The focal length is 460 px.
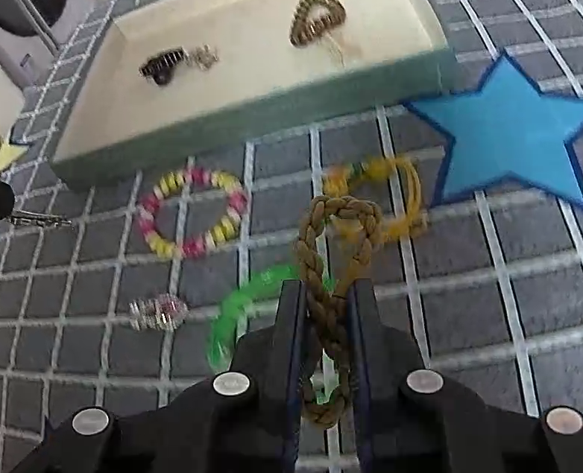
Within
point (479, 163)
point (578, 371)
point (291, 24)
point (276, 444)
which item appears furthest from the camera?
point (291, 24)

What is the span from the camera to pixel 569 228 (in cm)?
19.8

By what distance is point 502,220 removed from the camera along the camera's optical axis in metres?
0.213

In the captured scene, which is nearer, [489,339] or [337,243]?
[489,339]

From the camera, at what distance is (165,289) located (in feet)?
0.837

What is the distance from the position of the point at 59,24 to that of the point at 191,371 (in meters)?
1.766

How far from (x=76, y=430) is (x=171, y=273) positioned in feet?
0.653

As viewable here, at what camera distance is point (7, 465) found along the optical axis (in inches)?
8.77

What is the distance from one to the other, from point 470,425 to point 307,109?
236mm

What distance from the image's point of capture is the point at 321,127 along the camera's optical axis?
0.925 feet

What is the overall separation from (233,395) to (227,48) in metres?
0.340

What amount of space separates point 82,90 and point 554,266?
375 millimetres

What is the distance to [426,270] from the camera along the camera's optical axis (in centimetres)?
21.3

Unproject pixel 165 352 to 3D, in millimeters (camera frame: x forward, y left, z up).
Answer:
(234, 67, -63)

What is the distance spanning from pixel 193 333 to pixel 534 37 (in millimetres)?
293

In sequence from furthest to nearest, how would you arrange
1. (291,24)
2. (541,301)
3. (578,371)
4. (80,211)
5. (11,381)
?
(291,24) → (80,211) → (11,381) → (541,301) → (578,371)

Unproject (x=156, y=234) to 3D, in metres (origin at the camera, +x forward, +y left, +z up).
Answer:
(0.272, 0.083, 0.000)

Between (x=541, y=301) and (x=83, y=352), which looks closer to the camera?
(x=541, y=301)

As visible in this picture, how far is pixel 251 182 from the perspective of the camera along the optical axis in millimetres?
276

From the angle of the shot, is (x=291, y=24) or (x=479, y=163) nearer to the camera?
(x=479, y=163)

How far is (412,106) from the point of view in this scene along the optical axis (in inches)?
10.56

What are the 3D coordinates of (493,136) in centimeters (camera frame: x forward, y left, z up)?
(23.9, -11.5, 5.5)

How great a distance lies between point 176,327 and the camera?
240 millimetres
